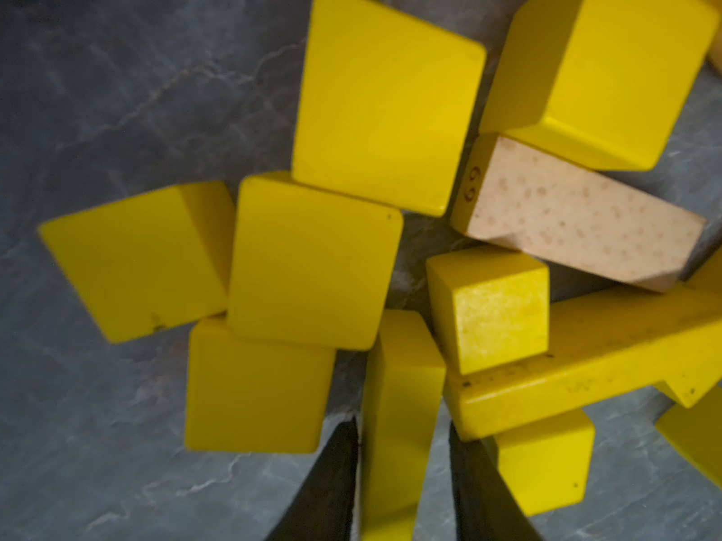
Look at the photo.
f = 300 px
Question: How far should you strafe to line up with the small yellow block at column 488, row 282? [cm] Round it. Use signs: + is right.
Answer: 2

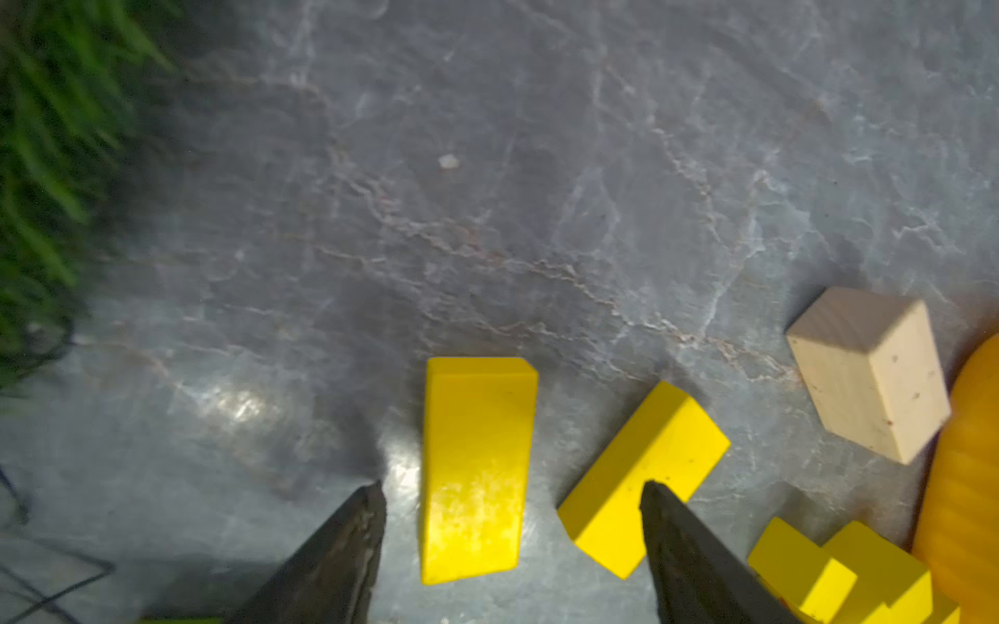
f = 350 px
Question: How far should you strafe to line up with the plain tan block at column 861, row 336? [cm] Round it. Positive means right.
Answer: 13

